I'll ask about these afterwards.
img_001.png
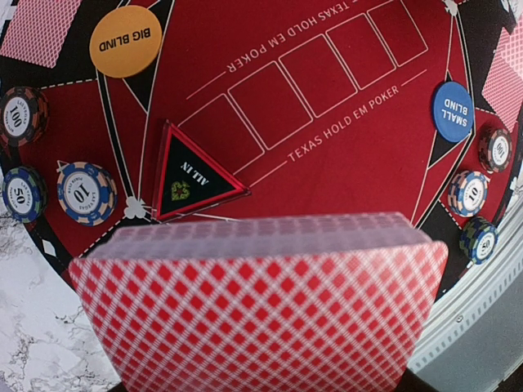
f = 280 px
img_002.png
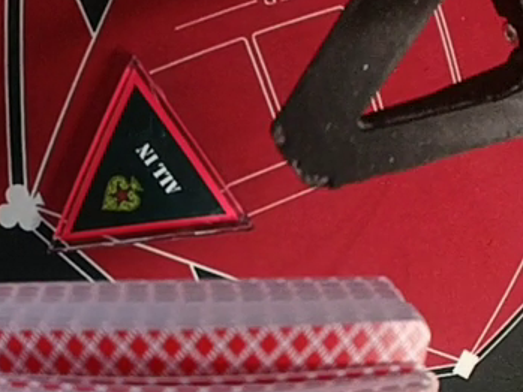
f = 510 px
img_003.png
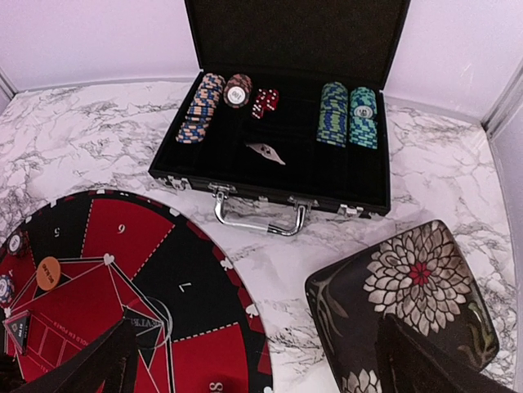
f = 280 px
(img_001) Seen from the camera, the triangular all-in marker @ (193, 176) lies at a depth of 16.4 centimeters.
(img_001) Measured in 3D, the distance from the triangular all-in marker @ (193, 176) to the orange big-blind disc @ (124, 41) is 9.8 centimeters.
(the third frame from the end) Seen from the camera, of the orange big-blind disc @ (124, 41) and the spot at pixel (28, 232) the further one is the spot at pixel (28, 232).
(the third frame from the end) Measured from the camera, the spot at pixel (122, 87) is 14.6 centimeters away.
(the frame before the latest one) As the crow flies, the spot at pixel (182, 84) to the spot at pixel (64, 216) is 5.8 centimeters.
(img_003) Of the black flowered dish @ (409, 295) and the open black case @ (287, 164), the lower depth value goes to the black flowered dish.
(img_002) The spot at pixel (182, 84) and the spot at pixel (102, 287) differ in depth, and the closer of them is the spot at pixel (102, 287).
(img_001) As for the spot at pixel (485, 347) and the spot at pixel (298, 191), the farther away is the spot at pixel (485, 347).
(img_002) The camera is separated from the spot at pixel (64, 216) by 15.4 centimeters.
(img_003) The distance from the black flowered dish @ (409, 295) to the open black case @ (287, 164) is 22.0 centimeters.
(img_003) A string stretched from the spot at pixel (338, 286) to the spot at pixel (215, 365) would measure 15.3 centimeters.
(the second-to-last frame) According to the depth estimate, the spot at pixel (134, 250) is 16.9 centimeters from the camera.
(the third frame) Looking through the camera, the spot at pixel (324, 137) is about 34.1 centimeters away.
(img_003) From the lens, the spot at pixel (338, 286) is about 27.6 centimeters away.
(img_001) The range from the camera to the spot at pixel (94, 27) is 13.0 centimeters.
